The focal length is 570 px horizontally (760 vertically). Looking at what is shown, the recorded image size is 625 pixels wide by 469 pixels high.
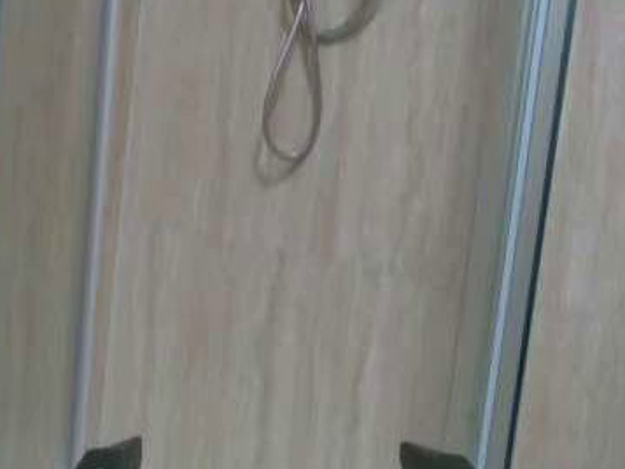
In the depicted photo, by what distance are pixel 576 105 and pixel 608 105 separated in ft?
0.189

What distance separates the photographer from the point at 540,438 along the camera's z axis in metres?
1.117

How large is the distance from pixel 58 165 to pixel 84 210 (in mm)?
123

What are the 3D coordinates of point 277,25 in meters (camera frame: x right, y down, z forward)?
(-0.077, -0.332, 1.226)

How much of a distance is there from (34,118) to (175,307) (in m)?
0.430

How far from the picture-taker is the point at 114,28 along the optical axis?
1.204 meters

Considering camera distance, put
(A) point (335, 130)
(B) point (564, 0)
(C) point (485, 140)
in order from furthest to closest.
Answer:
(A) point (335, 130), (C) point (485, 140), (B) point (564, 0)

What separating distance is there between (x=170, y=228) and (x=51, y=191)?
0.277 m

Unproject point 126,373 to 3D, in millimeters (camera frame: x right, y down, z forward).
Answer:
(-428, 241, 1266)

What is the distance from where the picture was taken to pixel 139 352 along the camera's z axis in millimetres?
1261

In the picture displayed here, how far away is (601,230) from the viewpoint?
1.107 meters

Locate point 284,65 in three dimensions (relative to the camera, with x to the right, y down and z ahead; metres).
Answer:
(-0.062, -0.267, 1.220)

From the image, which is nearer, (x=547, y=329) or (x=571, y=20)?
(x=571, y=20)

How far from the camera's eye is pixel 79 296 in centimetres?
117.8

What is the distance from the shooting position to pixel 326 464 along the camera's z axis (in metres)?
1.183

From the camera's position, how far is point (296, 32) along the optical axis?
47.96 inches

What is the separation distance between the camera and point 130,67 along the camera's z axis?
1275mm

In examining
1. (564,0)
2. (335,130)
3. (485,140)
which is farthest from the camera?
(335,130)

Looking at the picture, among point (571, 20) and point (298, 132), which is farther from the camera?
point (298, 132)

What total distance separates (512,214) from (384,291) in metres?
0.463

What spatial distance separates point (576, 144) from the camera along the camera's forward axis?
1.119 meters

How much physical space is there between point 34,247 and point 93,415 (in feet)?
1.289
